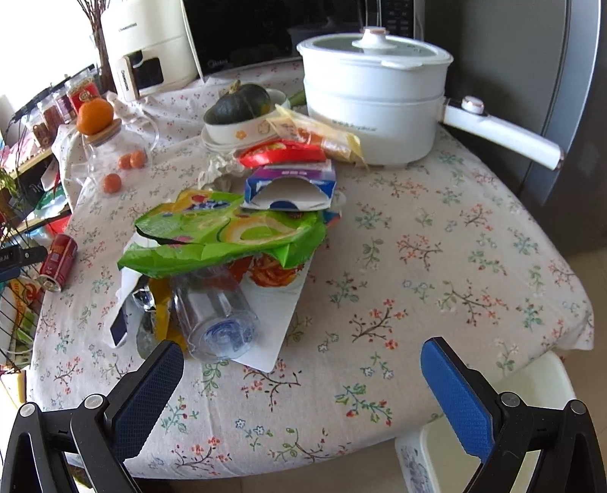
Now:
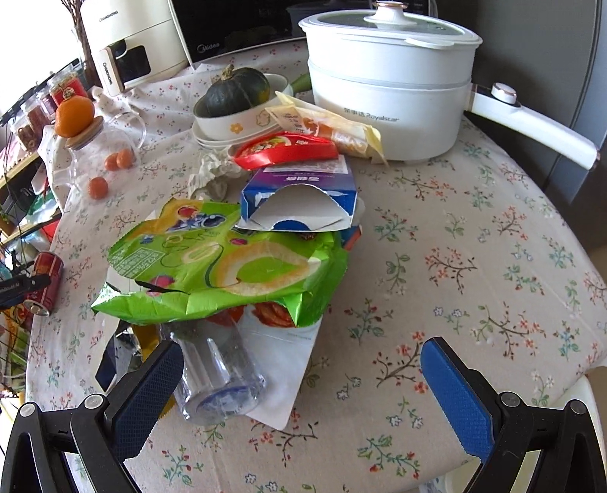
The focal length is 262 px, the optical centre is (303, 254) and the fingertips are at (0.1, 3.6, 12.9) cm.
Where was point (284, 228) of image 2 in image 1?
[278, 207]
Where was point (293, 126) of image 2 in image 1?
[289, 135]
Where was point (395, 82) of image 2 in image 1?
[374, 97]
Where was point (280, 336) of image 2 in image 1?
[271, 293]
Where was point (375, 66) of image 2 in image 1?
[356, 84]
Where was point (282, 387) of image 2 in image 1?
[271, 334]
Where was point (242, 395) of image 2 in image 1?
[237, 336]
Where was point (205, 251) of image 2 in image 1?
[216, 221]
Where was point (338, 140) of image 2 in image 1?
[326, 147]
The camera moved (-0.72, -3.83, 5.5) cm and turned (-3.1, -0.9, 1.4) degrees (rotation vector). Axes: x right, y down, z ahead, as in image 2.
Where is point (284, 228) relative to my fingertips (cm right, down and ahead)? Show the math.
Match in image 1: (278, 207)
Lens distortion: small
Corrected for the turn = (278, 207) rotated by (3.1, 0.9, -1.4) degrees = (281, 193)
Shift in y = 193 - 228 = -35 px
Pixels from centre = 193 - 254 = -61 px
Depth = (focal length * move down - pixels from centre * move ahead) / shift = (262 * (-3.83) - (-61) * 5.5) / (-35) = (-1003.46 - (-335.5)) / (-35) = -667.96 / (-35) = 19.1 cm
Right of the camera = (x - centre x) * depth / focal length = (284 - 303) * 19.1 / 262 = -1.4 cm
Down from the camera = (y - centre y) * depth / focal length = (228 - 254) * 19.1 / 262 = -1.9 cm
Offset = (right, down, depth) - fingertips = (-1.4, -1.9, 19.1) - (0.1, 3.6, 12.9) = (-1.5, -5.5, 6.2) cm
Between the fingers? no
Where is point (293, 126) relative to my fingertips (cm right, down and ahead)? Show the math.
Match in image 1: (289, 135)
Lens distortion: small
Corrected for the turn = (289, 135) rotated by (3.1, 0.9, -1.4) degrees = (290, 118)
Shift in y = 118 - 126 = -8 px, too small to triangulate
Depth ~ 30.3 cm
Right of the camera ~ -1.2 cm
Down from the camera ~ -16.1 cm
Offset = (right, down, depth) - fingertips = (-1.2, -16.1, 30.3) - (0.1, 3.6, 12.9) = (-1.3, -19.7, 17.4) cm
Between the fingers? no
